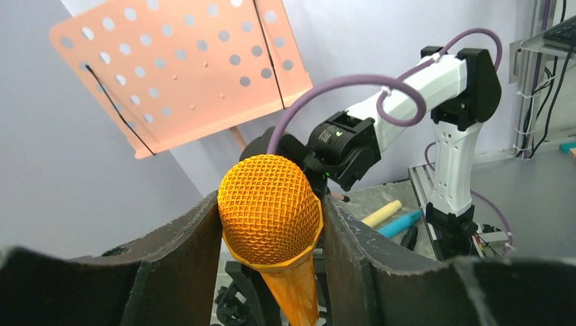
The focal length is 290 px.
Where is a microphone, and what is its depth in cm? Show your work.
Pixel: (269, 202)
Edges: (228, 248), (319, 235)
Apparent size = √((319 − 228)² + (248 − 235)²) = 92 px
True size ≈ 4.0 cm
Depth = focal length × true size ÷ apparent size = 290 × 4.0 ÷ 92 = 12.6 cm
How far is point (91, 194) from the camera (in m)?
0.676
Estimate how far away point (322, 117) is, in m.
0.828
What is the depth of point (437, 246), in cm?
68.2
